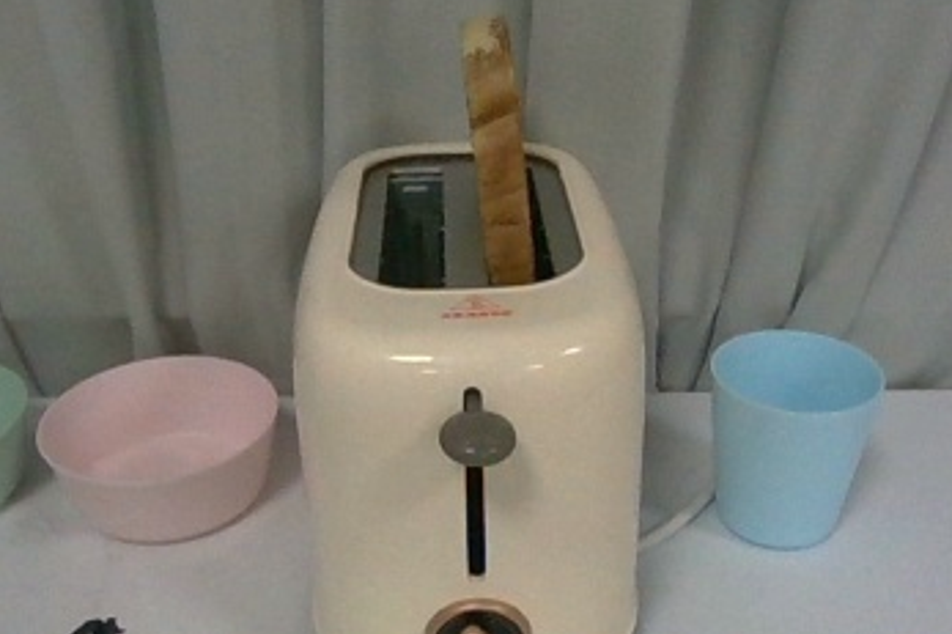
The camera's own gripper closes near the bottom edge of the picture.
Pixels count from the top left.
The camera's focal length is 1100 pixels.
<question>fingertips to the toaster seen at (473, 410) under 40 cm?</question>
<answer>yes</answer>
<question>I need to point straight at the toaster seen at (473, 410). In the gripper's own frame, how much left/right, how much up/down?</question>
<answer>0.4 cm to the right, 11.7 cm down</answer>
